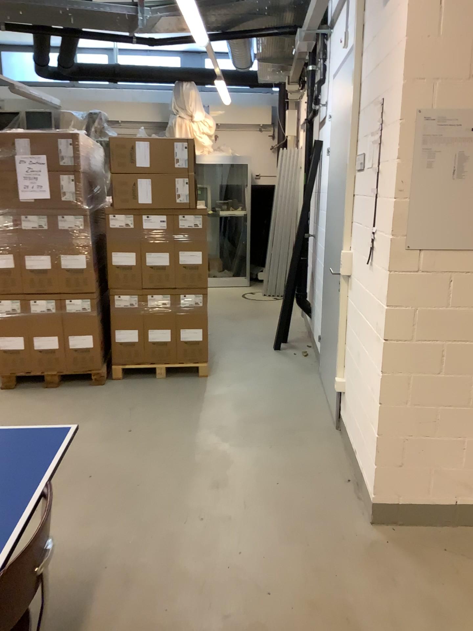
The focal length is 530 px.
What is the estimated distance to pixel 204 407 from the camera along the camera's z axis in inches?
148

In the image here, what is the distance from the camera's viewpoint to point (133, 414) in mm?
3617

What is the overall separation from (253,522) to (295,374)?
80.8 inches

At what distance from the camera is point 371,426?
2369 mm

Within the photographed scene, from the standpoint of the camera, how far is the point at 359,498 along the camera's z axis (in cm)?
263

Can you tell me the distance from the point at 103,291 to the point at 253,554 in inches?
95.0

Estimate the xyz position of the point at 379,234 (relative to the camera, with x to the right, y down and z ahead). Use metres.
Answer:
(0.62, -0.32, 2.26)

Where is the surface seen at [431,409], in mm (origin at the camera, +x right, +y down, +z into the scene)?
(861, 443, 2312)

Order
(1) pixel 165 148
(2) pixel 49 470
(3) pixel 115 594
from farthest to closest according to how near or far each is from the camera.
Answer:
(1) pixel 165 148 > (3) pixel 115 594 > (2) pixel 49 470

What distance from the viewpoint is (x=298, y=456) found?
120 inches

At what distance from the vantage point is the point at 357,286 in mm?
2887

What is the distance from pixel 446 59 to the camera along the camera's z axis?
200cm

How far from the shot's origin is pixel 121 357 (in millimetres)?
4199

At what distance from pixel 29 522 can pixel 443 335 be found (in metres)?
1.72

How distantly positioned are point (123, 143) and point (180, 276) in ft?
3.53

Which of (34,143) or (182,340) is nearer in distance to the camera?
(34,143)

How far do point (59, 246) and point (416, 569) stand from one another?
122 inches

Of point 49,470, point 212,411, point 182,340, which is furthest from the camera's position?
point 182,340

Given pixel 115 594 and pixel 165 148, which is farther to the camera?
pixel 165 148

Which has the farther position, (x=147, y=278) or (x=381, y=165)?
(x=147, y=278)

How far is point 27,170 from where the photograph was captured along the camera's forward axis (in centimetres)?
377

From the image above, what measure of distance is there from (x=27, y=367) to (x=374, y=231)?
9.29 ft

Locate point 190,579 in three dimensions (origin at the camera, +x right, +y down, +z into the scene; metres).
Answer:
(-0.18, 1.08, 2.10)
